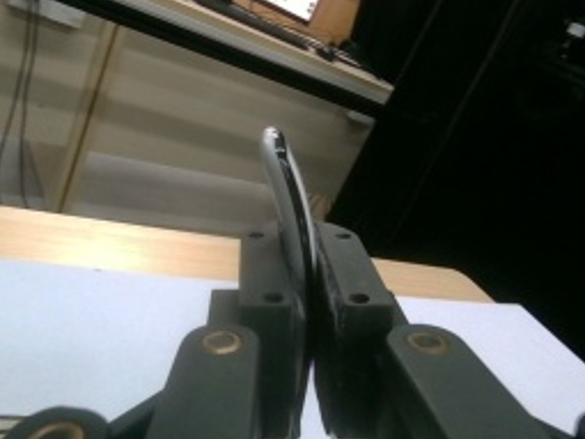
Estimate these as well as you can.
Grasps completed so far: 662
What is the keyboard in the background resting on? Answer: The keyboard is on a desk.
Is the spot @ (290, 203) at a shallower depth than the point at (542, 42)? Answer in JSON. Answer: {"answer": true}
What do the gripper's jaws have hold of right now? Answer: A thin, curved, shiny silver and black object
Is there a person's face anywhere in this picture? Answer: No, there isn't.
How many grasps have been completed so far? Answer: 662 grasps
